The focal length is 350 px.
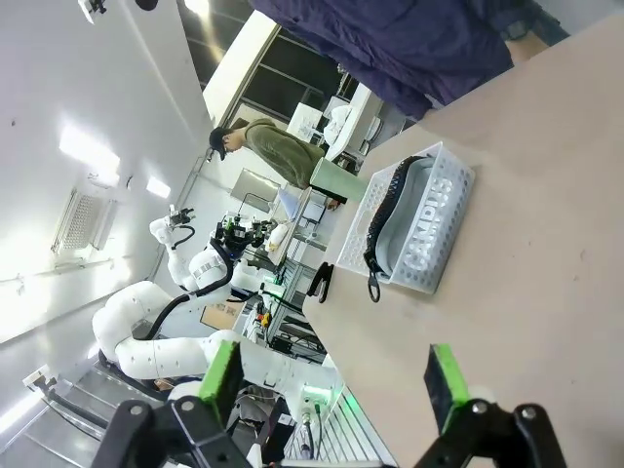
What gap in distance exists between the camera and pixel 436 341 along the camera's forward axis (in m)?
0.410

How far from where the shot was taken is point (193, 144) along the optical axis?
4626 mm

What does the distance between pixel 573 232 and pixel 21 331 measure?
3.014 meters

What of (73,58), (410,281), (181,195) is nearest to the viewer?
(410,281)

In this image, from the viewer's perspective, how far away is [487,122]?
0.489 metres

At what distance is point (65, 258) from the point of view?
2.350 m

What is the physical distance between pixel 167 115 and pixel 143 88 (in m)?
0.751

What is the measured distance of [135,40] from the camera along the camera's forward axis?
207.7 centimetres

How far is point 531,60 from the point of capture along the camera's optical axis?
1.349 feet

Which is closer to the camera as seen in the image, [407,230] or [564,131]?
[564,131]

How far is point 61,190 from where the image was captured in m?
2.042

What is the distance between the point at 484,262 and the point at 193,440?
380mm

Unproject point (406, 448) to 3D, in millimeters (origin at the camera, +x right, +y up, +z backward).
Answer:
(111, -245, -360)

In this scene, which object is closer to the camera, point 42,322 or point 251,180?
point 42,322

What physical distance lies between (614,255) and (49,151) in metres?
2.510

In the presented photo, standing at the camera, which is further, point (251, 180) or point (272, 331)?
point (251, 180)

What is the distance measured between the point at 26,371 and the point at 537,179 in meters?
3.398

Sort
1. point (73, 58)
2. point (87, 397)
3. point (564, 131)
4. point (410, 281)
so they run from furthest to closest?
point (87, 397), point (73, 58), point (410, 281), point (564, 131)

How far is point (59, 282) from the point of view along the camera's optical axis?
2382 millimetres

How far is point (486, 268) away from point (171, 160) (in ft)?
13.992

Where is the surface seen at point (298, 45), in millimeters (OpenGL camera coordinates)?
(-235, 3302, -5348)

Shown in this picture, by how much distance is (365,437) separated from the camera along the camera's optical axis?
2.262ft

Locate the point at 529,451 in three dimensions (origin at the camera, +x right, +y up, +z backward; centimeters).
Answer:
(6.5, -6.3, -7.8)
